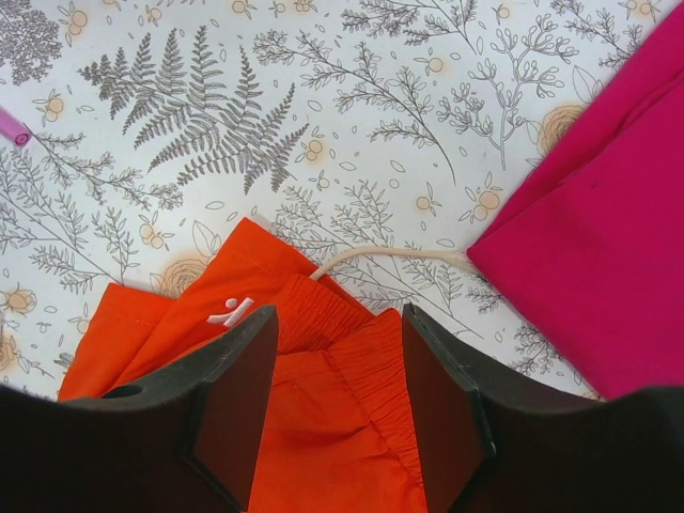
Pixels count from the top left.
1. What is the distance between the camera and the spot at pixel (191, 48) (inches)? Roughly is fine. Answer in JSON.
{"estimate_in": 11}
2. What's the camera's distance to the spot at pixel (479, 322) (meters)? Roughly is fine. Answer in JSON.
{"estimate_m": 0.27}
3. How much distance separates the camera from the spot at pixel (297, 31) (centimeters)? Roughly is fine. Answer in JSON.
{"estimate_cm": 27}
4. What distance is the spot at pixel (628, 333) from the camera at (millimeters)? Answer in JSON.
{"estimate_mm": 245}
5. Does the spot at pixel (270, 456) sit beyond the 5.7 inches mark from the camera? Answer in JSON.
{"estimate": true}
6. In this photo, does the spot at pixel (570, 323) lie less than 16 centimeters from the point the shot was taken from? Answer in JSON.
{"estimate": false}
